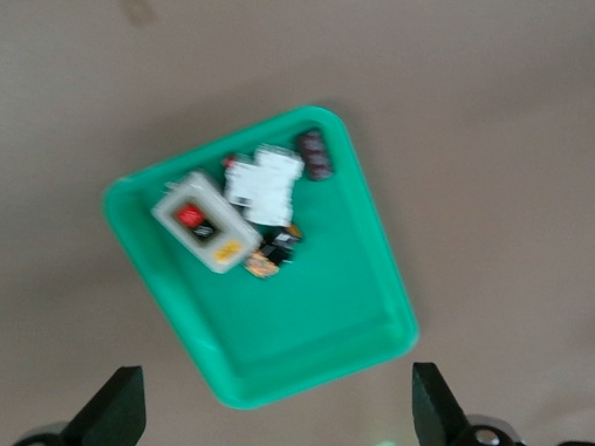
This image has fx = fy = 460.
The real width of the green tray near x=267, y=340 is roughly 10.3 in.
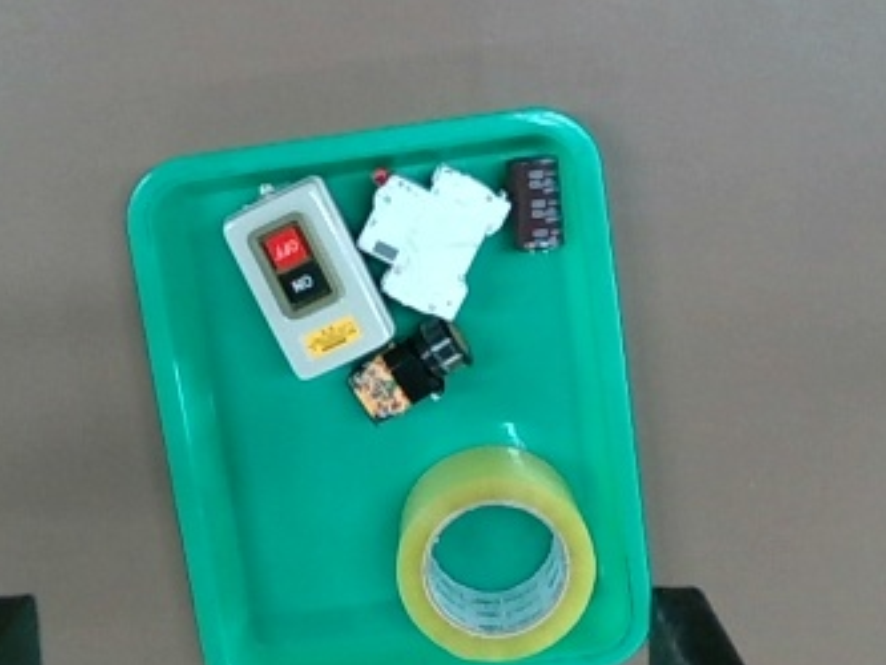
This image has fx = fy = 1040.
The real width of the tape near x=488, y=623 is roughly 4.2 in.
